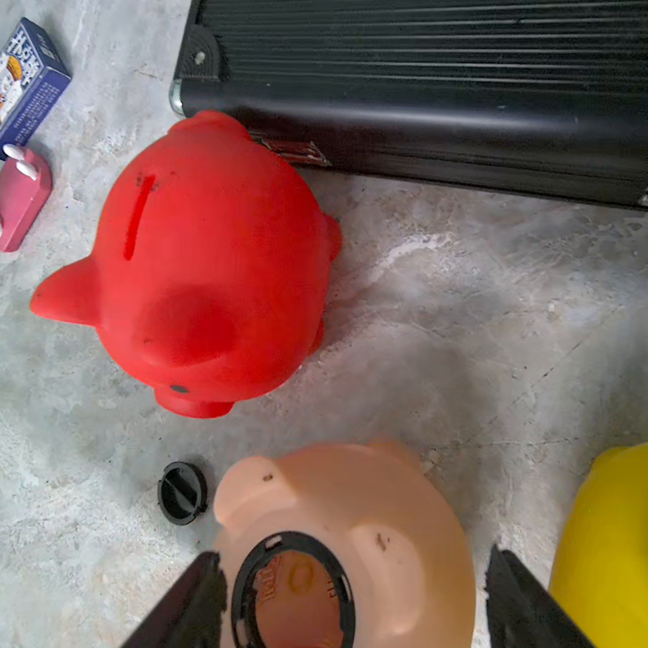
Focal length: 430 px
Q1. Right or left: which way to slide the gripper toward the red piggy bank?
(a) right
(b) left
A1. (b)

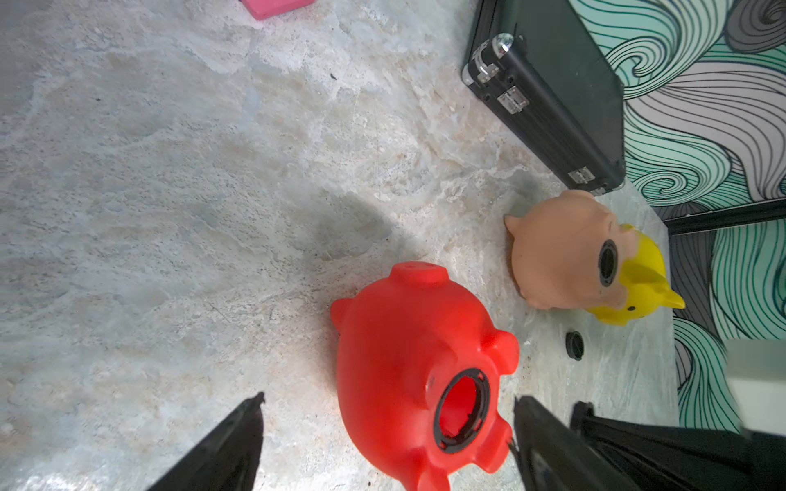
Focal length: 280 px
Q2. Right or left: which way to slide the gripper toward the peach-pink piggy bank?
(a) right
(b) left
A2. (a)

